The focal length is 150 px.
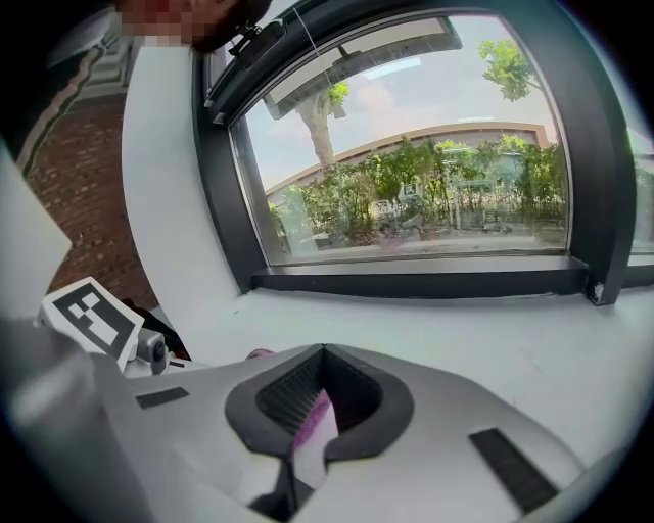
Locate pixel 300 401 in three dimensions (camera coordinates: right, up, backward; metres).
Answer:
(-0.016, -0.082, -0.075)

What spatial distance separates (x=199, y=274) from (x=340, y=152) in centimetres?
52.0

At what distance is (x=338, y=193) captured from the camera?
360 mm

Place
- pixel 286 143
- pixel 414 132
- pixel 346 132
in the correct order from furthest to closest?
pixel 286 143 → pixel 346 132 → pixel 414 132

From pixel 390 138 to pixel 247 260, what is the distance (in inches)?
20.99

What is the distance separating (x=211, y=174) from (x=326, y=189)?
37.4 cm

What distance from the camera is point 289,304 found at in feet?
1.209

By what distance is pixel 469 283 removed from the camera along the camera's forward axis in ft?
0.659

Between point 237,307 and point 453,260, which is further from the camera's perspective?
point 237,307

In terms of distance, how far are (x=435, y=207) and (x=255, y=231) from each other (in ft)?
1.777

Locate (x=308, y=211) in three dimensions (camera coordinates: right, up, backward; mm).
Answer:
(-57, 156, -423)

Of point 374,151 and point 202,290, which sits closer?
point 374,151

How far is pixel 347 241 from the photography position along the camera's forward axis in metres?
0.392

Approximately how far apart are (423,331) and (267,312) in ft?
1.093

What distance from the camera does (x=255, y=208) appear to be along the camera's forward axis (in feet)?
1.655

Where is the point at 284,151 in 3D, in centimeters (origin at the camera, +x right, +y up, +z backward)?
(-12.7, 33.7, -38.3)

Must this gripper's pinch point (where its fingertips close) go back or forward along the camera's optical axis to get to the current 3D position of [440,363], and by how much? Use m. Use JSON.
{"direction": "forward", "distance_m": 0.033}

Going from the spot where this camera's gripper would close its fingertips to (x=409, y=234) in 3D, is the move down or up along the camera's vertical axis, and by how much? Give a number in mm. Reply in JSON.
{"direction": "up", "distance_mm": 123}

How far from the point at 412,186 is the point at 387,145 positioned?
0.102 metres

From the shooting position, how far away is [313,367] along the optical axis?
0.294 feet

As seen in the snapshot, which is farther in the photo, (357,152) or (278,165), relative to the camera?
(278,165)

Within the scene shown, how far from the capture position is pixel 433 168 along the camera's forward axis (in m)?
0.237

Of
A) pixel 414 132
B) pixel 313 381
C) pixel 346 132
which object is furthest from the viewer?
pixel 346 132

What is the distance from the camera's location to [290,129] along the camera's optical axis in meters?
0.346

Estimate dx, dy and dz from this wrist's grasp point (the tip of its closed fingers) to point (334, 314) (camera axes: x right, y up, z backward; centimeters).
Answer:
(2.0, -3.9, -18.6)

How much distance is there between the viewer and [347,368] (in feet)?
0.253

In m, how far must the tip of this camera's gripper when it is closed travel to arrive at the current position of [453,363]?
0.165
